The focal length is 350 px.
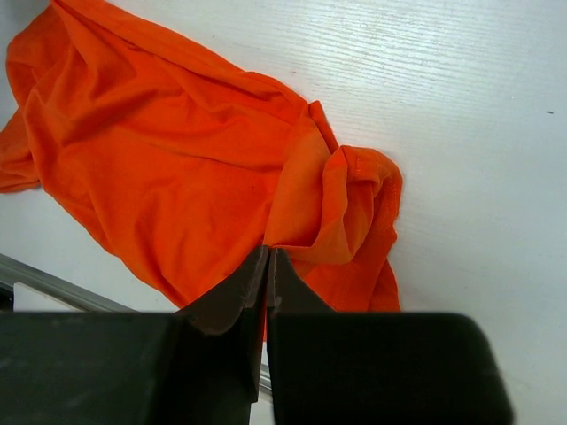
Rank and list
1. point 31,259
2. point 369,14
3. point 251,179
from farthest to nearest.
point 31,259
point 251,179
point 369,14

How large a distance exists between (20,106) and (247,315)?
44.6cm

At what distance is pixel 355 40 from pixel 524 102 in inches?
5.49

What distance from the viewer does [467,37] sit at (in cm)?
26.3

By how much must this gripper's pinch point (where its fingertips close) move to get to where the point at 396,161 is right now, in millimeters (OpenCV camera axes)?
(102, -64, 145)

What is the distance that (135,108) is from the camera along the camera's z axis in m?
0.365

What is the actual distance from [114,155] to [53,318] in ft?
1.302

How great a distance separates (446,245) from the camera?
0.961 feet

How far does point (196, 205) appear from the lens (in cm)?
36.1

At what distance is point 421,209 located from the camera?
29.5 cm

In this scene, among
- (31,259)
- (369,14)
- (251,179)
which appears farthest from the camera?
(31,259)

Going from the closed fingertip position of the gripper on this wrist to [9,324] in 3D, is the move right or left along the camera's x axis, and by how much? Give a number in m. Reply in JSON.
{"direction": "left", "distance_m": 0.020}

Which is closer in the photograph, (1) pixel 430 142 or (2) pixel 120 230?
(1) pixel 430 142

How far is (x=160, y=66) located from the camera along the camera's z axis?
1.147ft

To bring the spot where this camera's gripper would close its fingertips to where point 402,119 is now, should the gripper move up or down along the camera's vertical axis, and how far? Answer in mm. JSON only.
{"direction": "up", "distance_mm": 98}

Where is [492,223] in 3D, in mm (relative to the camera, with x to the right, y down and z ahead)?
(169, 5, 278)

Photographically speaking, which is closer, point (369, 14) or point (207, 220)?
point (369, 14)

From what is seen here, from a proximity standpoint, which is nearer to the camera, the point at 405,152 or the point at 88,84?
the point at 405,152

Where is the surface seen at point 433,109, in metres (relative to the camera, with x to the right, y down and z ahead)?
(0.121, -0.088, 0.279)

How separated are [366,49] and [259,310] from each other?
10.69 inches

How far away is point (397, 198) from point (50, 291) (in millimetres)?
468

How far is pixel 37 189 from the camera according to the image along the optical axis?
0.442 m

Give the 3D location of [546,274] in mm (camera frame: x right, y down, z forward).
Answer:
(208, 45, 272)

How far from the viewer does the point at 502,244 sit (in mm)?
279

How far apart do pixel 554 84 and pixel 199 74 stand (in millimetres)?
294

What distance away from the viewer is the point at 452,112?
27.5cm

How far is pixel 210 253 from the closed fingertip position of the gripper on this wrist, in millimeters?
224
